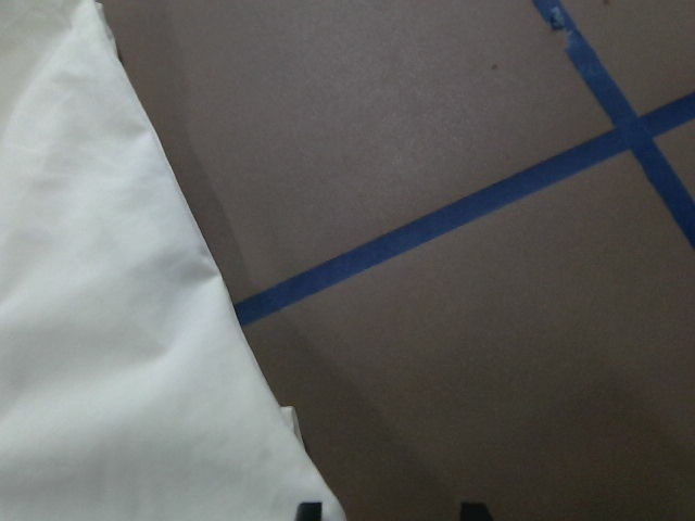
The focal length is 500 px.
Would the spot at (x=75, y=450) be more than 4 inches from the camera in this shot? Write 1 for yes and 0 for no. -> 1
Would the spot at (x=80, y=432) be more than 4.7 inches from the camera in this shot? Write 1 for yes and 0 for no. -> 1
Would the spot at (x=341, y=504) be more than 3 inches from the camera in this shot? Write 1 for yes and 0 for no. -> 1
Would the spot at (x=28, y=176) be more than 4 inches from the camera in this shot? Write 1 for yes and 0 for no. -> 1
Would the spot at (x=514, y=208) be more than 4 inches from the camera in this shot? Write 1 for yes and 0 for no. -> 1
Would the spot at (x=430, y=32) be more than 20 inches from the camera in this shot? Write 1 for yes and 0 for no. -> 0
